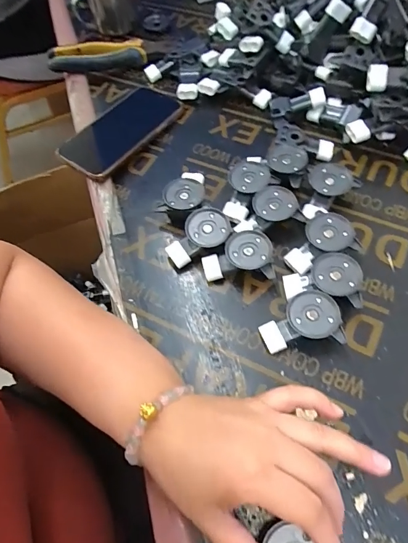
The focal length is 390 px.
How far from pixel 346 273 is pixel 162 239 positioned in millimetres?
187

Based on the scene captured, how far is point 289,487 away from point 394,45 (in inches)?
17.16

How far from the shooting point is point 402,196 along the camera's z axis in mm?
419

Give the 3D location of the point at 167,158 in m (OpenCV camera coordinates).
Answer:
(-0.045, -0.138, 0.472)

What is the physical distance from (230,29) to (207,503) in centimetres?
53.7

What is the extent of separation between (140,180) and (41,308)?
0.198 meters

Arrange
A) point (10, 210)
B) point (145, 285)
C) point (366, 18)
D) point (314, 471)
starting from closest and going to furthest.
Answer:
point (314, 471)
point (145, 285)
point (366, 18)
point (10, 210)

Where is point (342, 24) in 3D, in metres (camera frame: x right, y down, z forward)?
(0.163, -0.291, 0.456)

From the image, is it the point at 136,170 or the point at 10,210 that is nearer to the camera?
the point at 136,170

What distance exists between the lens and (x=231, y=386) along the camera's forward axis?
331mm

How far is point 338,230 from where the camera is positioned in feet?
1.209

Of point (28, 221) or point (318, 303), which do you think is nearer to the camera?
point (318, 303)

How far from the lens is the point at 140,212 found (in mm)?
434

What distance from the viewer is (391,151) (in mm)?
457

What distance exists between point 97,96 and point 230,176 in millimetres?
260

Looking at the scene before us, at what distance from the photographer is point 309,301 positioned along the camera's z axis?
0.335 metres

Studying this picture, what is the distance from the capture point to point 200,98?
1.656ft

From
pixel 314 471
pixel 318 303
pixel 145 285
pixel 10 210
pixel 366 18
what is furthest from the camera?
pixel 10 210

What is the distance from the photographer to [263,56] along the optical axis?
480mm

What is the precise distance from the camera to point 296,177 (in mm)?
411

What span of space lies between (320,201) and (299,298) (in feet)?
0.400

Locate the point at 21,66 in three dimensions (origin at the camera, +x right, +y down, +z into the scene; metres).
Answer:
(-0.464, -0.521, 0.983)
